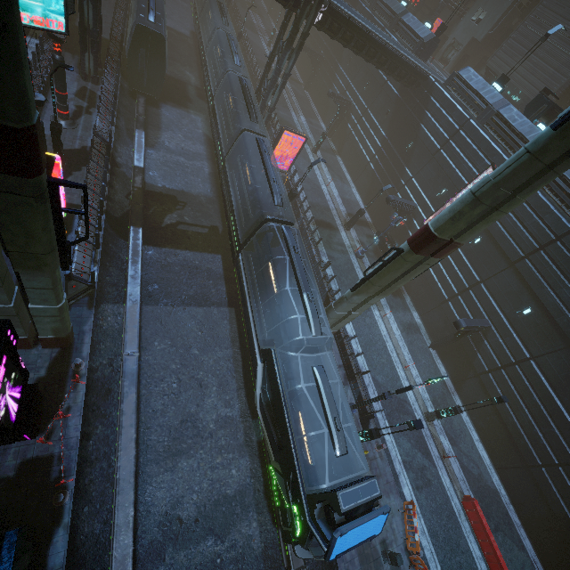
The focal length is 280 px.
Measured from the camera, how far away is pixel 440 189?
82.5 ft

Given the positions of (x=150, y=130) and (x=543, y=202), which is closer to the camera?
(x=543, y=202)

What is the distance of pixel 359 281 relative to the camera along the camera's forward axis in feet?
45.6

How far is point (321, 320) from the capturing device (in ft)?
54.9

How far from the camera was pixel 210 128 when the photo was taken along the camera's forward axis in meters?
28.2

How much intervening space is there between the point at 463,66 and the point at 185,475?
54496 mm

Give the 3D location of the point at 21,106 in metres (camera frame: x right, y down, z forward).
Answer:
(-4.34, -2.95, 4.70)

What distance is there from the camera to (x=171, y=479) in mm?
12312

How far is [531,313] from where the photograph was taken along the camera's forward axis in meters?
19.1

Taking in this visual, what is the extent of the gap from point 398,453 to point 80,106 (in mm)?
31160

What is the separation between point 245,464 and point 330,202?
79.4 feet

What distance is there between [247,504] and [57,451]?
8160 mm

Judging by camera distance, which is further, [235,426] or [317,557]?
[235,426]

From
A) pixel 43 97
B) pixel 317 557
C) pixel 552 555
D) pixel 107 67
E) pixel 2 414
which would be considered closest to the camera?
pixel 2 414

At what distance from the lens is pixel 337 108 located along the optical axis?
35562 millimetres

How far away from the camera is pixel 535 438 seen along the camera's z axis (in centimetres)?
1833

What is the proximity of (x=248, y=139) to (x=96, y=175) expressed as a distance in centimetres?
982

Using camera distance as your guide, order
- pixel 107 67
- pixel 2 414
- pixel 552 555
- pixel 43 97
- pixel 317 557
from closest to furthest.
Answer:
1. pixel 2 414
2. pixel 317 557
3. pixel 43 97
4. pixel 552 555
5. pixel 107 67

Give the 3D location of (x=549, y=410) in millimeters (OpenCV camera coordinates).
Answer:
(16548, 7841, 17859)

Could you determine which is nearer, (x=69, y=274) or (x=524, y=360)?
(x=69, y=274)

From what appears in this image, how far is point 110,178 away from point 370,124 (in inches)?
1099

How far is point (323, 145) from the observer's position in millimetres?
36438

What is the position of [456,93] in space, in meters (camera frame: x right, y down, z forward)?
(14.91, -16.61, 24.78)
